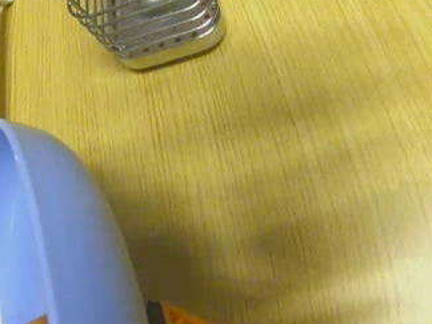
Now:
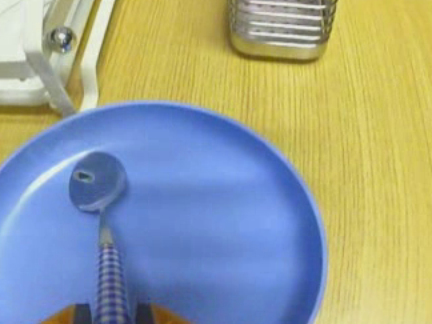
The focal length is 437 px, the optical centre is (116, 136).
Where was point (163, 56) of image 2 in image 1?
[61, 99]
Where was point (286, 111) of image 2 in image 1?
[200, 120]
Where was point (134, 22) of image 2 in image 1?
[25, 65]
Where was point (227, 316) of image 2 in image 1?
out of view
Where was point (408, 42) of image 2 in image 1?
out of view
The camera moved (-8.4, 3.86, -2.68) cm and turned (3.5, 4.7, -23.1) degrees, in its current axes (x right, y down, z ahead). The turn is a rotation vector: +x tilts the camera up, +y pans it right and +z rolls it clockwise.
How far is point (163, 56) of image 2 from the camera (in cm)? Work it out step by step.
Same point in image 1: (61, 99)
Lens distortion: too large to triangulate
Estimated depth ≈ 32.0 cm
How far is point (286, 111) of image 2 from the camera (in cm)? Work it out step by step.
Same point in image 1: (200, 120)
Lens distortion: too large to triangulate
Estimated depth ≈ 26.9 cm
